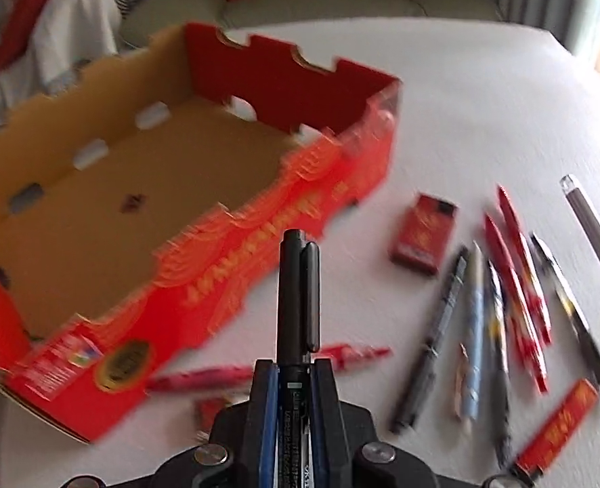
What's the depth of the point at (470, 190) in this frame, in centimetres? Tell me briefly.
Answer:
31.6 centimetres or so.
Identify the one closer to the camera: the point at (522, 230) or the point at (76, 192). Tell me briefly.
Answer:
The point at (522, 230) is closer.
Report the depth value at the point at (265, 484). In centimetres, please. Tell me briefly.
Answer:
Roughly 6.9 centimetres from the viewpoint.
How do the point at (122, 239) and the point at (314, 443) compare, which is closer to the camera? Tell me briefly.
Answer:
The point at (314, 443) is closer to the camera.
the depth at the point at (163, 417), in centimetres? Tell me briefly.
Answer:
I'd estimate 20.2 centimetres.
Find the distance between the point at (314, 443) and the point at (163, 417). In centimetres, please. Tell me briefly.
Answer:
About 14.8 centimetres apart.
Estimate the distance that separates the point at (522, 230) and the point at (265, 484). In centimetres, please. Tell me briefly.
Answer:
Close to 27.3 centimetres.
